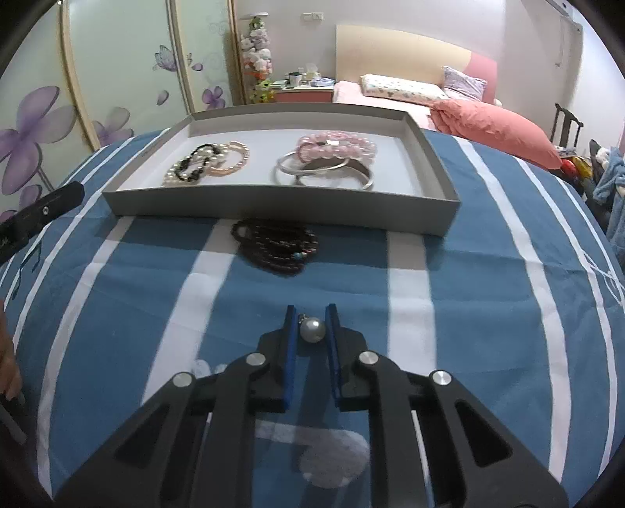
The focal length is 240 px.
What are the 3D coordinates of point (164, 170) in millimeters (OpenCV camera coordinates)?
(-182, -105, 244)

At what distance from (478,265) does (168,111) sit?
156.6 centimetres

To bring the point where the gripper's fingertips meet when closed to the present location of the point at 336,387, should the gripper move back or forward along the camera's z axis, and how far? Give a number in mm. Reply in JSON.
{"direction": "back", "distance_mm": 62}

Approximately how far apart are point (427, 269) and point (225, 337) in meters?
0.132

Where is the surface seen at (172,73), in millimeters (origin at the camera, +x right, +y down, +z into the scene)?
(-829, -1084, 939)

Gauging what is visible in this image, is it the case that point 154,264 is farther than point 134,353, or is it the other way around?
point 154,264

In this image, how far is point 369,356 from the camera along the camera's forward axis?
0.248 ft

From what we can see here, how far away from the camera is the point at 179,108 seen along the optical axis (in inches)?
44.19

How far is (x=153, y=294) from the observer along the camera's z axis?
13.9 centimetres

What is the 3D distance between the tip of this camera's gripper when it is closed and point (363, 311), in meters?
0.028

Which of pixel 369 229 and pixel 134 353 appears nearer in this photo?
pixel 134 353

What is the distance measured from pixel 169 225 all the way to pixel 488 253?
0.868 ft

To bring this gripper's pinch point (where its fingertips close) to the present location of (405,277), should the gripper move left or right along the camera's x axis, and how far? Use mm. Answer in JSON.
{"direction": "right", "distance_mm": 58}

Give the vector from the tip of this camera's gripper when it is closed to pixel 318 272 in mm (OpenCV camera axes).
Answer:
(3, -25, 19)

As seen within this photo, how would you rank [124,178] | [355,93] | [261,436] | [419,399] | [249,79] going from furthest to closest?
[249,79] → [355,93] → [124,178] → [261,436] → [419,399]

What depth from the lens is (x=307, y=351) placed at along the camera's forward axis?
117 mm

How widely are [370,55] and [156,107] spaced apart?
1.625 metres

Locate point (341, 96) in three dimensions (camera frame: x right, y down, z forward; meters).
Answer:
(0.204, -1.064, 1.357)

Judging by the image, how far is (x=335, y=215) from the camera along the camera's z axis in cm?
16.1

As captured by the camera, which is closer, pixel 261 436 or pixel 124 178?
pixel 261 436

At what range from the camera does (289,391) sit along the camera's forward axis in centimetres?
6.7

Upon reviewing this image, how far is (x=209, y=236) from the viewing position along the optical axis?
0.170m

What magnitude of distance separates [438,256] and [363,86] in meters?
1.795

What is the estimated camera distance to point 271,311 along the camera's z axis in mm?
132

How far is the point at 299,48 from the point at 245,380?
2.276 m

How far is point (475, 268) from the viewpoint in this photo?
0.475ft

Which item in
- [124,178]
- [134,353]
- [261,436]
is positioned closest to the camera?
[261,436]
